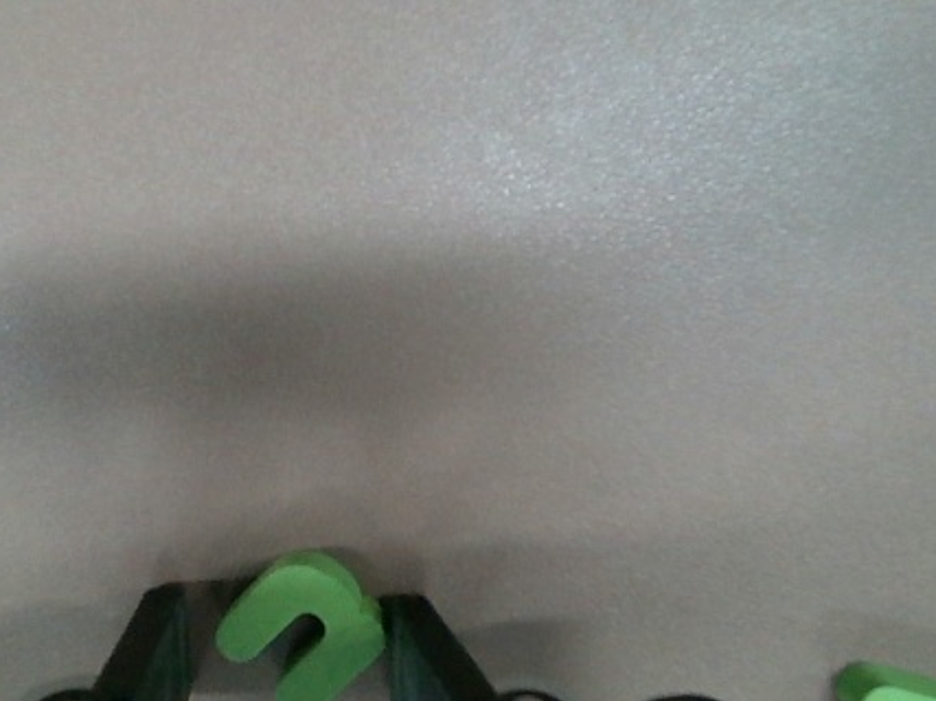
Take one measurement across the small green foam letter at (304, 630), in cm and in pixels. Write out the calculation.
Actual size: about 2.4 cm
Edge pixels: (255, 581), (351, 677)
Size in the image = sqrt((351 - 255)^2 + (677 - 581)^2) = 136 px
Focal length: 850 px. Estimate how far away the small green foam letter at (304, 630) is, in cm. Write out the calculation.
Distance from the camera = focal length * actual size / size in the image = 850 * 2.4 / 136 = 15.0 cm
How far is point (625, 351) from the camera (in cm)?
14.2
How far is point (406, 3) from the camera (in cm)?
13.9
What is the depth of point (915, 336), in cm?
13.7
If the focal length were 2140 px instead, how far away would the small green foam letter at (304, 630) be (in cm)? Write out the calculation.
Distance from the camera = focal length * actual size / size in the image = 2140 * 2.4 / 136 = 37.8 cm
